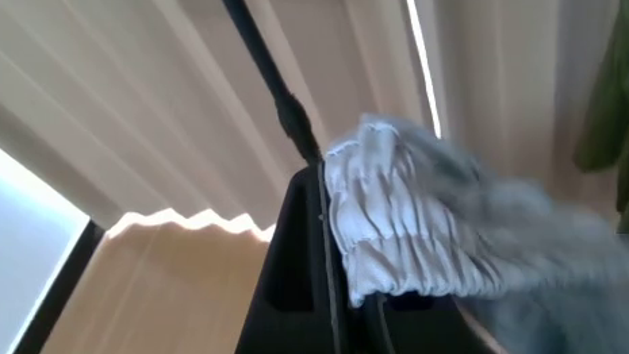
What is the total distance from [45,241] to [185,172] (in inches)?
23.95

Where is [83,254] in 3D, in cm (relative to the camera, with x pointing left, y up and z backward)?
(87.6, -29.5, -161.2)

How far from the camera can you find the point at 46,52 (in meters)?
1.01

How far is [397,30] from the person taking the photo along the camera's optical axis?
77.8 centimetres

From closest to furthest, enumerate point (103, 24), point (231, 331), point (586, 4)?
point (586, 4), point (103, 24), point (231, 331)

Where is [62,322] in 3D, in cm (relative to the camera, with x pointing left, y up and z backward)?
(91.1, -52.7, -152.2)

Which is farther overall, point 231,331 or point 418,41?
point 231,331

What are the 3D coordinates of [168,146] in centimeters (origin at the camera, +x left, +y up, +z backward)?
(41.6, 8.6, -123.9)

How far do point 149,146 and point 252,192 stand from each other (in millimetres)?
328

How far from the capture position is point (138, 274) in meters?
1.53

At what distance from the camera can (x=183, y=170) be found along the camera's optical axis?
4.375ft

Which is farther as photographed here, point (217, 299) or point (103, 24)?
point (217, 299)

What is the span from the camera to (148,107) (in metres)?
1.11

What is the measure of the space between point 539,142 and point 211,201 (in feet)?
3.23

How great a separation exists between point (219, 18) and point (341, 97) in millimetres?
287

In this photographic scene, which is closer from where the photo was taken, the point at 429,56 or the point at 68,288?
the point at 429,56

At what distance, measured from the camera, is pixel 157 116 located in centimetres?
113.6

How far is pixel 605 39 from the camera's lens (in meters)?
0.70

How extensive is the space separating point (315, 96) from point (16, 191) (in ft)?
3.60

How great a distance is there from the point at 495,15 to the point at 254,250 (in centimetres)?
98.7

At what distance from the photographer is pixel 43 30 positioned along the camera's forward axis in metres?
0.95

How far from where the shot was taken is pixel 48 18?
915 millimetres

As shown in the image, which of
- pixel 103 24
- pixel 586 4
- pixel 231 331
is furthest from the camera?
pixel 231 331
